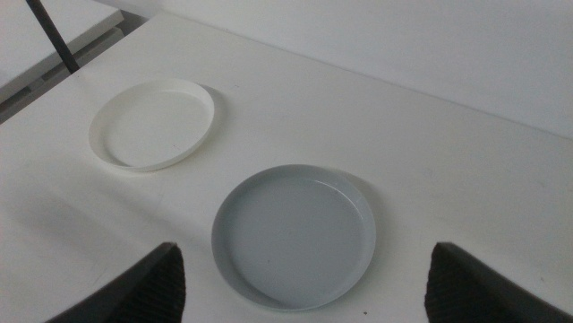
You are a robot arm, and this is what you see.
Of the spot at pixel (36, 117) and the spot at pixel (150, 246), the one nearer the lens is the spot at pixel (150, 246).
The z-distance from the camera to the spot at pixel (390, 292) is 16 inches.
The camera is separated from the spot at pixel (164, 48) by 30 inches.
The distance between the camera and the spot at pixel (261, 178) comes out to 21 inches.
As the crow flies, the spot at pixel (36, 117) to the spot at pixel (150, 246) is 14 inches.
